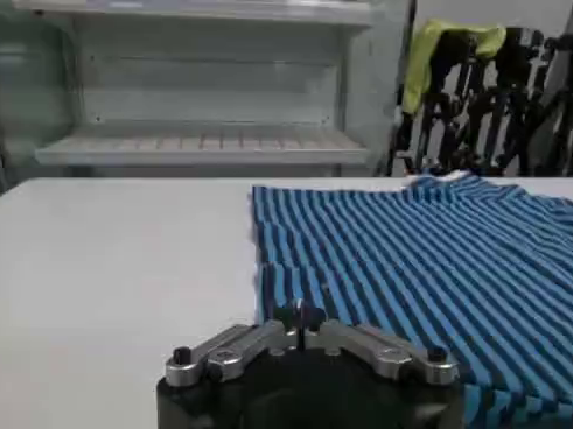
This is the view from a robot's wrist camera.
depth reading for the surface at [60, 55] ... 117.5 cm
the surface at [449, 201] to the surface at [386, 331] depth separation ... 28.3 cm
farther-by the surface at [41, 156] vs the surface at [133, 303] ... 66.4 cm
